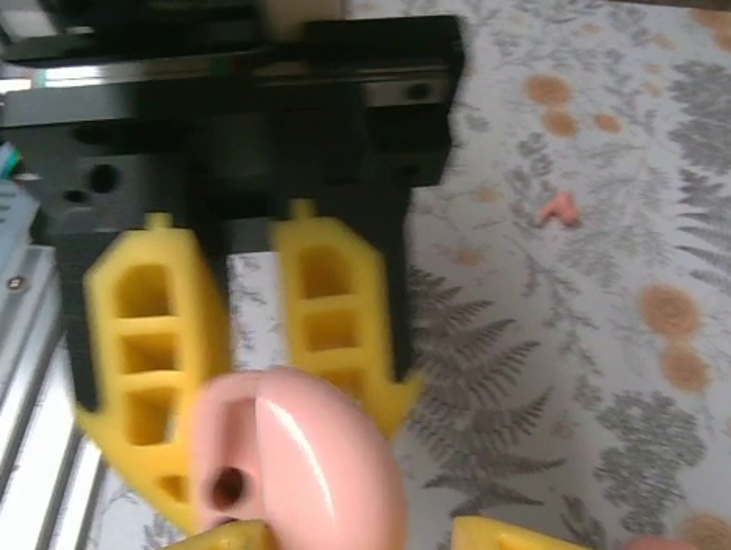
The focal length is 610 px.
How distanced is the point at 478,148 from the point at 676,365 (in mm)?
206

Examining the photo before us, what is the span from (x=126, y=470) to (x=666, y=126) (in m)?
0.500

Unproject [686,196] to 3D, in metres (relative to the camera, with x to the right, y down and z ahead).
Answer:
(0.232, -0.056, 0.448)

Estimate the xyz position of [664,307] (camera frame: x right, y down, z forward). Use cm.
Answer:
(18.9, 2.1, 38.7)

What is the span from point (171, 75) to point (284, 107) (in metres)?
0.023

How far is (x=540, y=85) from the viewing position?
512 millimetres

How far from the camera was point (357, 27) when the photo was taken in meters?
0.127

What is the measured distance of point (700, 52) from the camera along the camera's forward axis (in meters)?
0.559

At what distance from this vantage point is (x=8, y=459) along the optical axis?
11.78 inches

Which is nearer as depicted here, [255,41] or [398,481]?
[398,481]

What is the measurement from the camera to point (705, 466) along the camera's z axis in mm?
326

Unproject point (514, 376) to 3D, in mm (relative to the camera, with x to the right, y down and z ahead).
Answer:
(85, 58, 349)

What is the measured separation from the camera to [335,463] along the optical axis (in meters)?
0.087

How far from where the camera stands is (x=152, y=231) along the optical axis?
4.50 inches

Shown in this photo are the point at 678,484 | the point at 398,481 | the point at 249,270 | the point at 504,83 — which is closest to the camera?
the point at 398,481

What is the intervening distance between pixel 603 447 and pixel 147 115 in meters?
0.298

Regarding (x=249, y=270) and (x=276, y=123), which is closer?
(x=276, y=123)

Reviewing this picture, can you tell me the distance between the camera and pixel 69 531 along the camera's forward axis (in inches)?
11.06

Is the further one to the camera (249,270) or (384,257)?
(249,270)

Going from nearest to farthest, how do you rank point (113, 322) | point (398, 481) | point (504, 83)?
point (398, 481) < point (113, 322) < point (504, 83)

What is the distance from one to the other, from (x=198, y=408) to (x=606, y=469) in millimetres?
277

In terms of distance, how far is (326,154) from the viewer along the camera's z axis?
119mm

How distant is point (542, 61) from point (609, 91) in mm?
62
